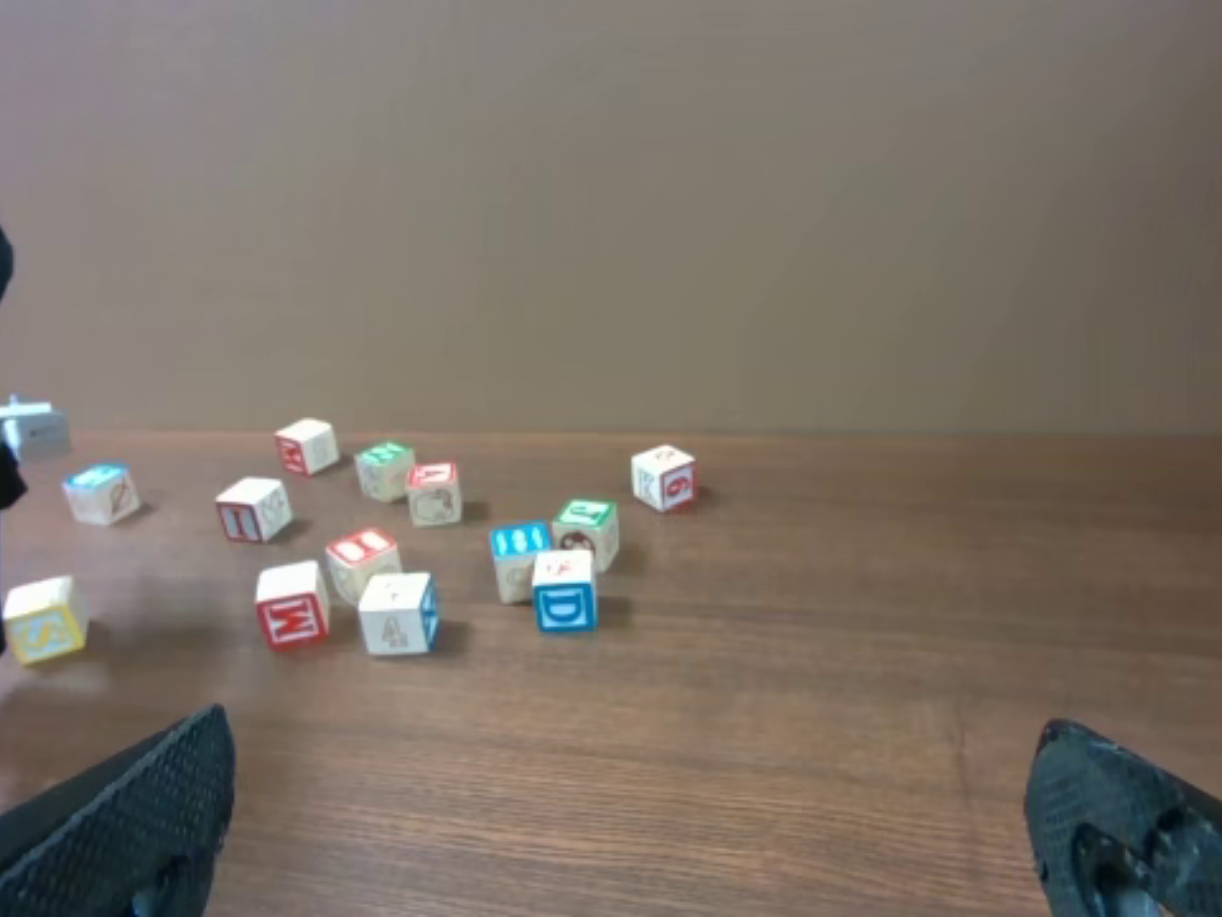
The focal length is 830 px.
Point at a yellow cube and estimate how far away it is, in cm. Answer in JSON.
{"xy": [44, 620], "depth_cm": 41.7}
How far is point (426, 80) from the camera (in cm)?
55.8
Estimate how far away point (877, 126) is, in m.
0.529
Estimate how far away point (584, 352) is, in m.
0.628
